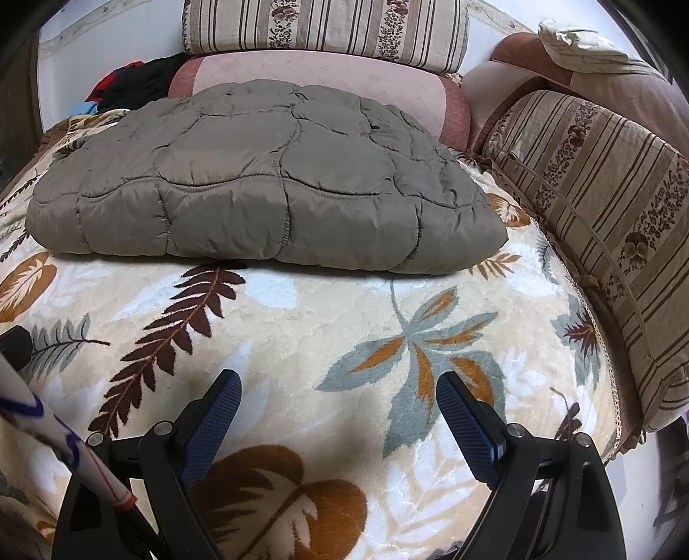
depth to the pink bolster near [318, 68] (cm)	49
larger camera distance the point at [332, 241] or the point at [378, 524]	point at [332, 241]
closest between the point at [266, 434] and the point at [222, 415]	point at [222, 415]
closer one (the point at [205, 390], the point at [340, 261])	point at [205, 390]
the point at [227, 120] camera depth (cm)	19
